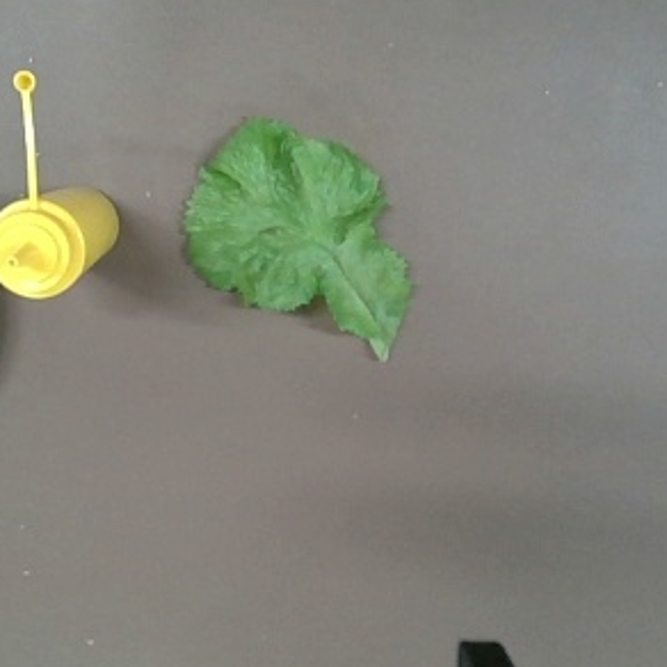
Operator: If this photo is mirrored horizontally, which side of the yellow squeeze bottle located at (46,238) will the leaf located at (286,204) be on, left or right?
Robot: left
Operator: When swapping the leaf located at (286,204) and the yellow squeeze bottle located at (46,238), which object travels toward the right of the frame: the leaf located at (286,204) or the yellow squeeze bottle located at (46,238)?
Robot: the yellow squeeze bottle
